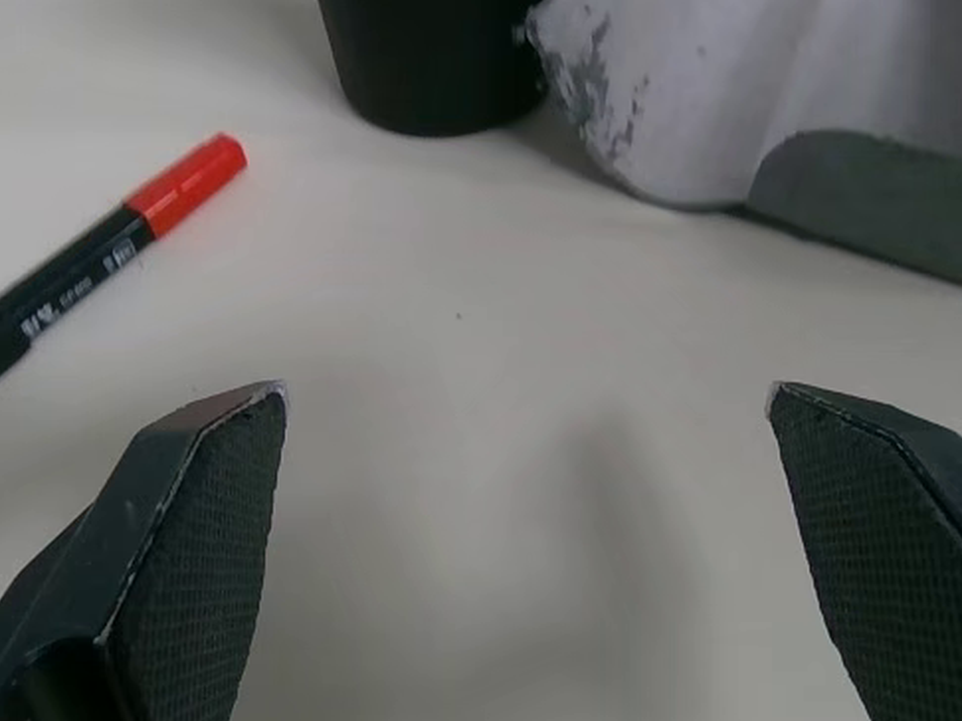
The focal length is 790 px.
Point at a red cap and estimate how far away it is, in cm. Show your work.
Location: (185, 187)
Edge pixels: (144, 217), (237, 143)
Span in pixels = sqrt((237 - 144)**2 + (217 - 143)**2) = 119 px
Physical span ~ 3.0 cm
Distance from the camera = focal length * physical span / span in pixels = 790 * 3.0 / 119 = 19.9 cm
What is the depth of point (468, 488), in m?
0.137
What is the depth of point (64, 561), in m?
0.062
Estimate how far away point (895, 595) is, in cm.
7.3
